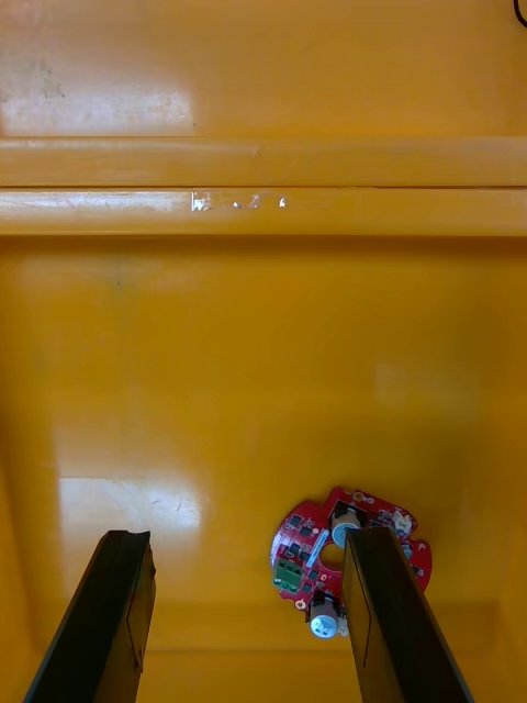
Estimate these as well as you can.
(1) Width of the green terminal block at pixel 284,575 please. [millimeters] No need to be exact.
Solution: 16mm.
(2) Range to the green terminal block at pixel 284,575?
A: 155mm
B: 250mm
Solution: B: 250mm
